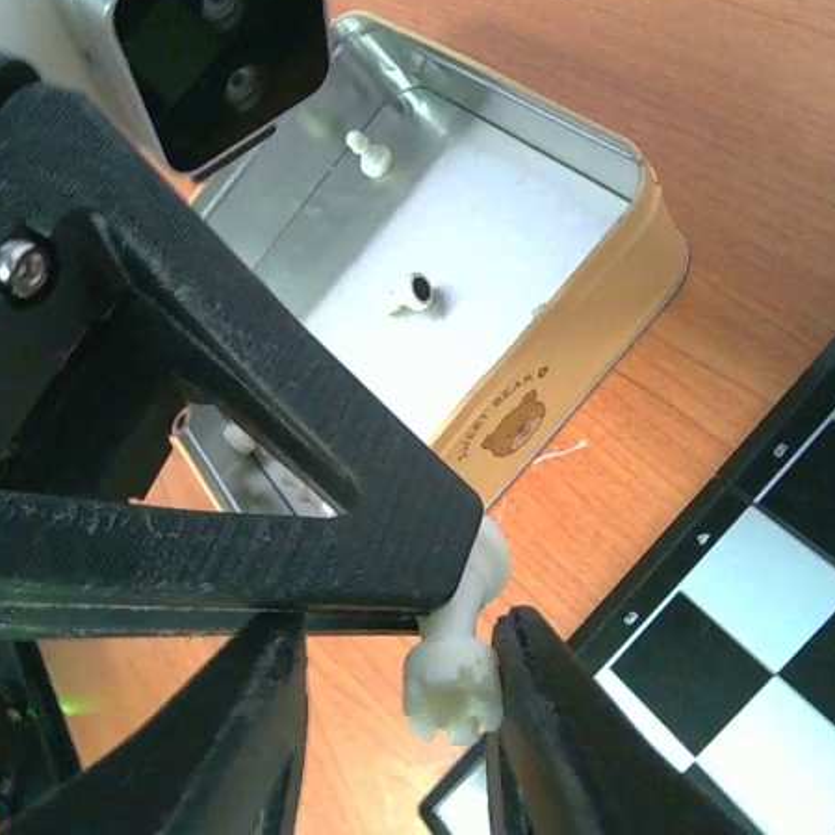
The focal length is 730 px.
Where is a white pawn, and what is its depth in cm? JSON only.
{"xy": [373, 156], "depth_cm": 34.7}
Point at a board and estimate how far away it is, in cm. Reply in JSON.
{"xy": [795, 648], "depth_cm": 19.1}
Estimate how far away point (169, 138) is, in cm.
13.6
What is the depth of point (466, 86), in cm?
29.3
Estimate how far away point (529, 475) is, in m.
0.26
